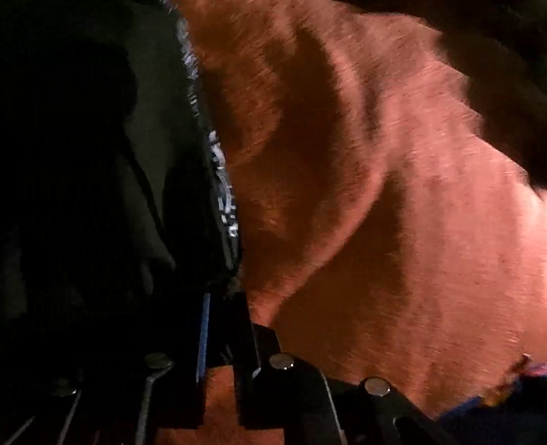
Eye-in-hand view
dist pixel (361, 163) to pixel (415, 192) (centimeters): 4.3
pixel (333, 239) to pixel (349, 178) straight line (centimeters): 3.5
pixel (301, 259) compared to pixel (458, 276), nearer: pixel (301, 259)
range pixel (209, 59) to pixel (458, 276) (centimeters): 20.9
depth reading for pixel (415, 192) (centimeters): 18.2
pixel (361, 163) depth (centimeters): 17.2
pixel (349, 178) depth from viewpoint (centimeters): 16.7
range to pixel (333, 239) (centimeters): 15.9
